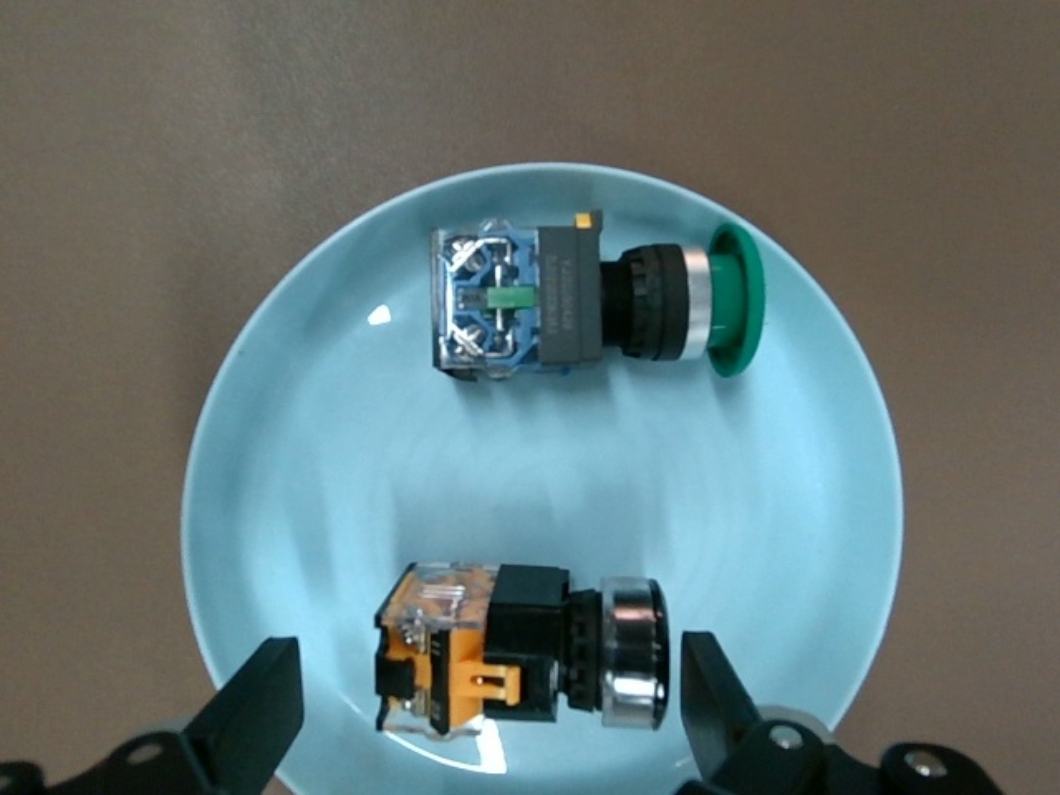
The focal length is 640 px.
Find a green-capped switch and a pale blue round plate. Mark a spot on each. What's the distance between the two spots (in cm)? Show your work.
Green-capped switch: at (580, 303), depth: about 15.0 cm
Pale blue round plate: at (298, 398), depth: about 16.9 cm
Offset across the image: about 7.6 cm
Depth offset = 16.9 - 15.0 = 1.9 cm
Total distance = sqrt(offset across the image^2 + depth offset^2) = sqrt(7.6^2 + 1.9^2) = 7.8 cm
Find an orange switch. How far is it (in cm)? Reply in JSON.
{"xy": [522, 646], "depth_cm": 14.5}
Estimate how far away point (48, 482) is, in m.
0.169
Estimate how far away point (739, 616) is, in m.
0.186
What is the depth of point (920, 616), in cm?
19.3
